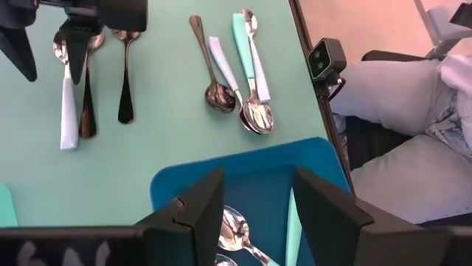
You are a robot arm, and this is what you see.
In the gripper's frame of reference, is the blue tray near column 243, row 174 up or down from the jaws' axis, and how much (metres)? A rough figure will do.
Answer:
down: 0.09 metres
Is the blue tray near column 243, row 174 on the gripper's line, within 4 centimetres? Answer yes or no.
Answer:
no
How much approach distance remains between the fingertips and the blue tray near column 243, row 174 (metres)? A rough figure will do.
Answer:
roughly 0.16 metres
